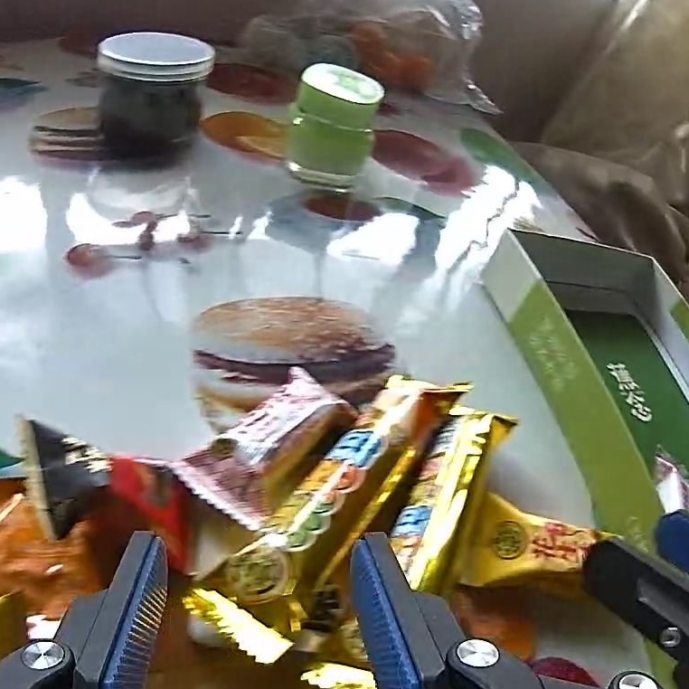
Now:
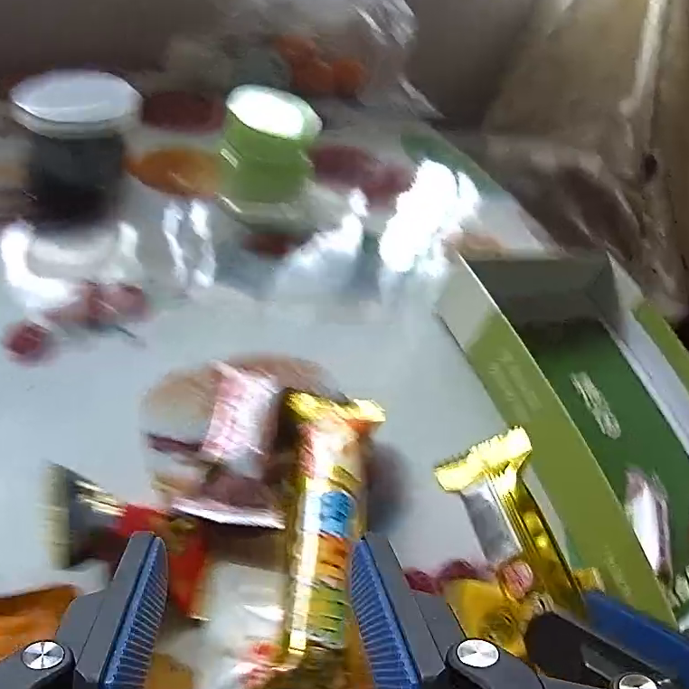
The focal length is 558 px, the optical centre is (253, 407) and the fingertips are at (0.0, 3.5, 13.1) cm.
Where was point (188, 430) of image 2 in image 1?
[235, 351]
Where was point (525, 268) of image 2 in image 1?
[569, 247]
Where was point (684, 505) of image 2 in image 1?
out of view
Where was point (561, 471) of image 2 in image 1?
[593, 441]
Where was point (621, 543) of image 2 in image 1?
[648, 516]
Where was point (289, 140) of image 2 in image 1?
[357, 105]
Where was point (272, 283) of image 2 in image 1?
[327, 239]
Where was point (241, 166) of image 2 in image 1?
[307, 127]
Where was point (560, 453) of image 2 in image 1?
[593, 423]
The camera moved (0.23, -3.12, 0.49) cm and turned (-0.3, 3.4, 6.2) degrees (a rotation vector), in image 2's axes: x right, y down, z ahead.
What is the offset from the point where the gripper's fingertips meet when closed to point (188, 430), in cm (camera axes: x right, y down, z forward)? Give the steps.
Match in image 1: (235, 351)
Lens distortion: small
With the camera's turn undone = (235, 351) rotated by (0.3, -3.4, -6.2) degrees = (196, 352)
Shift in y = 352 - 430 = -78 px
Pixels from centre = 352 - 407 = -55 px
Depth = (focal length · move down - pixels from centre · move ahead) / shift = (558 · (-3.12) - (-55) · 0.49) / (-78) = (-1740.96 - (-26.95)) / (-78) = -1714.01 / (-78) = 22.0 cm
Right of the camera = (x - centre x) · depth / focal length = (188 - 253) · 22.0 / 558 = -2.6 cm
Down from the camera = (y - centre y) · depth / focal length = (430 - 407) · 22.0 / 558 = 0.9 cm
From the fingertips = (right, down, depth) - fingertips = (-2.6, 0.9, 22.0) - (0.0, 3.5, 13.1) = (-2.6, -2.6, 8.9) cm
Would the fingertips close on that exact spot? no
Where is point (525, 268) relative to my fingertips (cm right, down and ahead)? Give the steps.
Match in image 1: (569, 247)
Lens distortion: too large to triangulate
Depth by eye ≈ 29.2 cm
Right of the camera ≈ 15.9 cm
Down from the camera ≈ -8.1 cm
From the fingertips = (right, down, depth) - fingertips = (15.9, -8.1, 29.2) - (0.0, 3.5, 13.1) = (15.9, -11.6, 16.1) cm
Would the fingertips close on that exact spot? no
